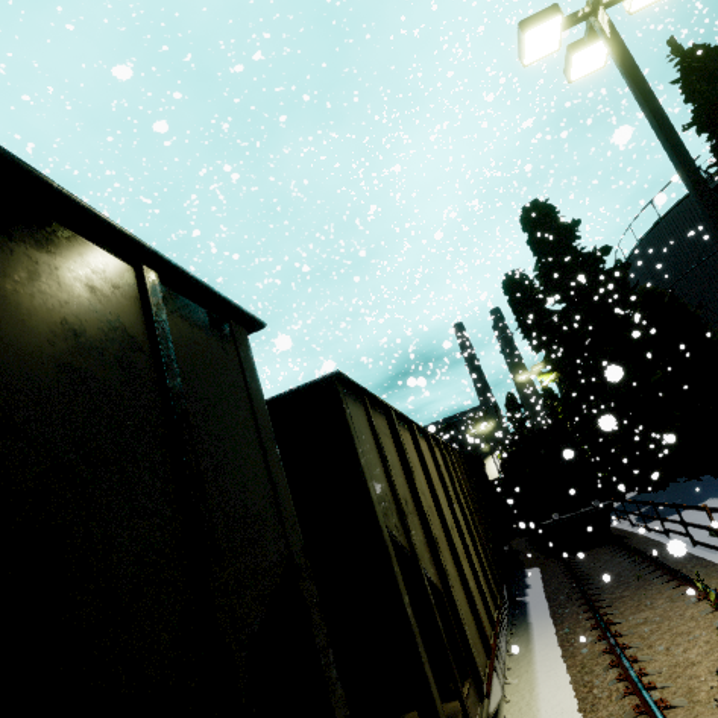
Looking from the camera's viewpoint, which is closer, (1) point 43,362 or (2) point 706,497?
(1) point 43,362

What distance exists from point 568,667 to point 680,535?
30.8ft

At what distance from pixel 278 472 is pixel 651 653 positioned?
326 inches

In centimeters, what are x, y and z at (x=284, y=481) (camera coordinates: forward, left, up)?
(223, 34, -58)

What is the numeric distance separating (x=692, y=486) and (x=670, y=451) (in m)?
3.51

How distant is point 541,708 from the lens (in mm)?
6669

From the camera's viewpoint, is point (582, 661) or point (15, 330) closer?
point (15, 330)

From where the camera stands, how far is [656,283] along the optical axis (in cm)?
2537

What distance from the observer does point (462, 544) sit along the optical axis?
21.5 ft

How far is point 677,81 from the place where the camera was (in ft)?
48.9

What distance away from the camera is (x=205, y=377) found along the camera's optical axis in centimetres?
200

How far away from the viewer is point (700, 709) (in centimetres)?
524

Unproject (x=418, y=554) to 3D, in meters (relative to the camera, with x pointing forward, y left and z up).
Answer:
(3.86, -0.49, -1.63)

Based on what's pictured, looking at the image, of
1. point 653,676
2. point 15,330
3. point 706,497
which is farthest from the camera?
point 706,497

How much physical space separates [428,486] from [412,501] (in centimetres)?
122

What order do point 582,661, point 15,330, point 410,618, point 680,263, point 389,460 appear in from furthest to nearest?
point 680,263 > point 582,661 > point 389,460 > point 410,618 > point 15,330

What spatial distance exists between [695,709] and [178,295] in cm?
730

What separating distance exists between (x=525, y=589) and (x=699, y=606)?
733 centimetres

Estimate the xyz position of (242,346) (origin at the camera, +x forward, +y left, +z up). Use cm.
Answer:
(241, 56, 5)

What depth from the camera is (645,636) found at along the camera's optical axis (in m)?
7.92

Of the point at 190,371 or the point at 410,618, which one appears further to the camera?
the point at 410,618

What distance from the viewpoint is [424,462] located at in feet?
19.3

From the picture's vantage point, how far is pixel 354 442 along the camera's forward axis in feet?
11.5
